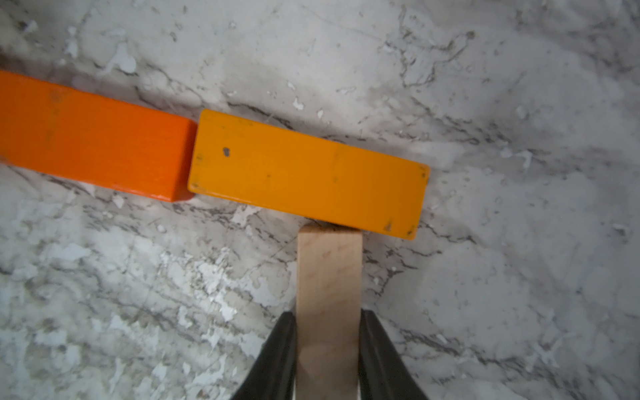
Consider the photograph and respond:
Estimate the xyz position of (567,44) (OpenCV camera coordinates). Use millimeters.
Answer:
(113, -66, 102)

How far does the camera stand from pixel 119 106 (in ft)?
0.250

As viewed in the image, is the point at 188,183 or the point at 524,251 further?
the point at 524,251

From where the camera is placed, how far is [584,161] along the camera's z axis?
106mm

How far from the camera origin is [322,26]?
94 millimetres

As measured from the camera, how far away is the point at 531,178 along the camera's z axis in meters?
0.104

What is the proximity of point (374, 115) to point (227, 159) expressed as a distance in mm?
63

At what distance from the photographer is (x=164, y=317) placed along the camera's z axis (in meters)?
0.095

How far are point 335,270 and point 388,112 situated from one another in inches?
2.61

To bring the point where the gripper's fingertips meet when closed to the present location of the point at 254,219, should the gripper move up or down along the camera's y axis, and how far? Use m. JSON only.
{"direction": "up", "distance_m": 0.042}

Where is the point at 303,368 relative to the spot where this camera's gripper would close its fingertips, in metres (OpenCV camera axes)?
(-0.007, 0.005, -0.016)

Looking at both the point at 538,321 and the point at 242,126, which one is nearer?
the point at 242,126

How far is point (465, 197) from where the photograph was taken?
102 mm

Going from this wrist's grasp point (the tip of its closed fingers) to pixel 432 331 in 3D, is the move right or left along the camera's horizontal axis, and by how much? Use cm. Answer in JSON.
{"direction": "right", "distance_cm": 5.1}

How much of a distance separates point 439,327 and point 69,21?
195 mm

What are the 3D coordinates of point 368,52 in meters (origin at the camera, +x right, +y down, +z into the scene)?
(0.020, -0.058, 0.096)

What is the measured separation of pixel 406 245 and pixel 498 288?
4.9 centimetres

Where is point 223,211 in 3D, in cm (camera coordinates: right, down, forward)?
(-4.2, 0.5, 9.5)

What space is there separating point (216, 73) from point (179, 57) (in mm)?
15

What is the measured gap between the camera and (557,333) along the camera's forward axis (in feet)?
0.360

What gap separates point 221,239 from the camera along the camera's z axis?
0.095 m

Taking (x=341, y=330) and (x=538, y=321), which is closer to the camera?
(x=341, y=330)

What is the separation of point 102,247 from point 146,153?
0.047m

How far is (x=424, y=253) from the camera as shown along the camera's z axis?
0.102 metres

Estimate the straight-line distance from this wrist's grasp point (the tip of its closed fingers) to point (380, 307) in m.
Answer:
0.027
